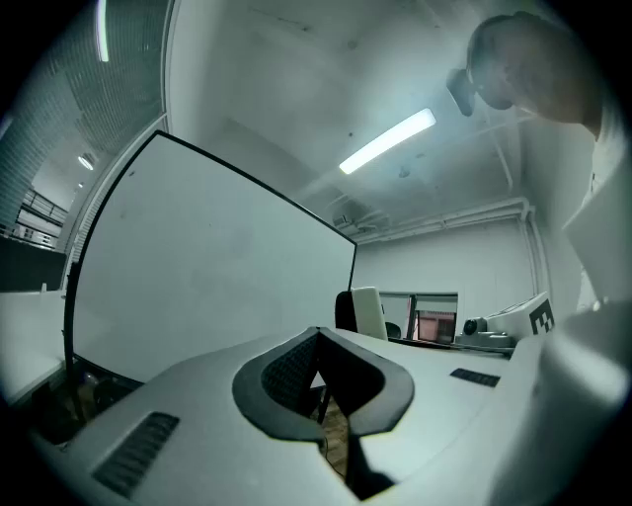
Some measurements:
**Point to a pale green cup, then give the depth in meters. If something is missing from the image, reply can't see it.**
can't see it

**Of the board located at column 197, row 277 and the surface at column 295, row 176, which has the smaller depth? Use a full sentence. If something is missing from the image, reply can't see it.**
Weighing the board located at column 197, row 277 against the surface at column 295, row 176 for camera distance, the nearer is the board located at column 197, row 277.

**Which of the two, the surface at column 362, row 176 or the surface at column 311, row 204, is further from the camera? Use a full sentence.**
Of the surface at column 362, row 176 and the surface at column 311, row 204, the one with the larger depth is the surface at column 311, row 204.

